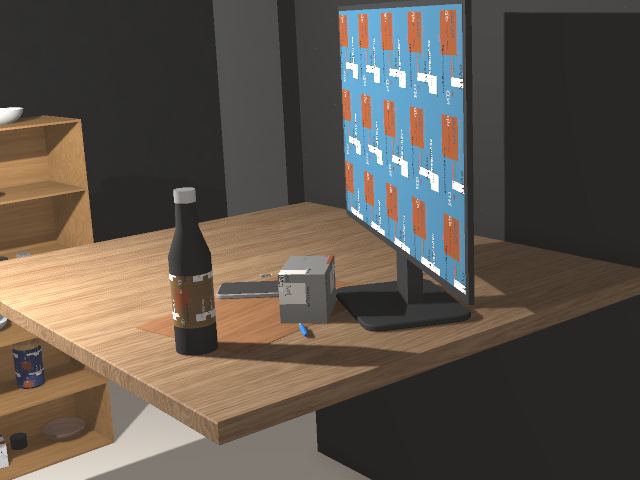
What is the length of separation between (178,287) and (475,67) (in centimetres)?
85.9

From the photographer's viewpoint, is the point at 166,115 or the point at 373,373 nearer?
the point at 373,373

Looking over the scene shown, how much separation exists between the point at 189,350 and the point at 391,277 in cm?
47.4

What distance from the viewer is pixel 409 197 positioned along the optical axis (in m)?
1.395

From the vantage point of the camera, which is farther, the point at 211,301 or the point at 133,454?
the point at 133,454

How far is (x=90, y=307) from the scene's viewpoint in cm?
159.0

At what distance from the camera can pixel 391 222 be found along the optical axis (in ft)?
4.912

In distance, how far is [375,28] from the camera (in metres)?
1.480

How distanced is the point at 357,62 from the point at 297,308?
1.449ft

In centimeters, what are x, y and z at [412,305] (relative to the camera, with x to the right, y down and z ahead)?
(14.4, 10.2, 148.1)

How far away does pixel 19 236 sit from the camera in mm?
2635

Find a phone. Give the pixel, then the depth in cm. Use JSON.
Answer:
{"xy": [248, 290], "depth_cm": 161.2}

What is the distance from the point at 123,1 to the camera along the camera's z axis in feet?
13.757

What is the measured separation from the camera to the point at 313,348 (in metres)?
1.342

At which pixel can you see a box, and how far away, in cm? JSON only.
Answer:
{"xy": [307, 289], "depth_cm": 143.8}

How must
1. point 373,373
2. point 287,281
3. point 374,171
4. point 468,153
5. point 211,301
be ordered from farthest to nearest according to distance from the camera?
point 374,171, point 287,281, point 211,301, point 373,373, point 468,153

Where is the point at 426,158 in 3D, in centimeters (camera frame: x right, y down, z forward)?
(14.6, -11.2, 130.4)

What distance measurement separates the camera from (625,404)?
1.741 m

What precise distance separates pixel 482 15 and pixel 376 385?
890 mm
